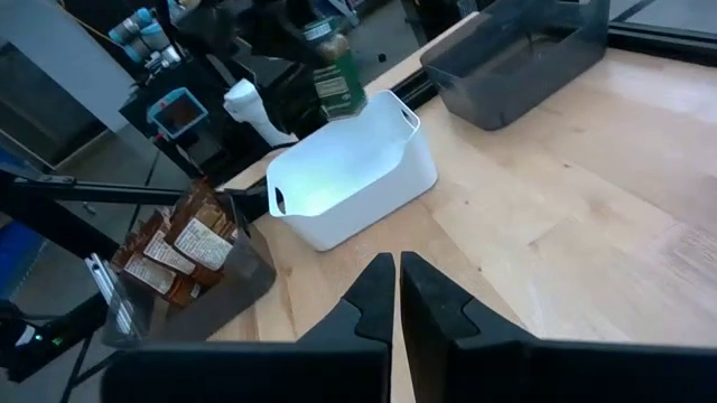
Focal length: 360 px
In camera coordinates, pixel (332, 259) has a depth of 0.430 metres.
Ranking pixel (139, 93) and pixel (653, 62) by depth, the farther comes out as pixel (139, 93).
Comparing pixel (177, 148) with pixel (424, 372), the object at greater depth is pixel (177, 148).
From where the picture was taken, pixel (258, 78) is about 0.494 metres away.
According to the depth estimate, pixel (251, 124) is 2.368 metres from the camera.
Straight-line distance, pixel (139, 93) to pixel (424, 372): 2.761 metres.
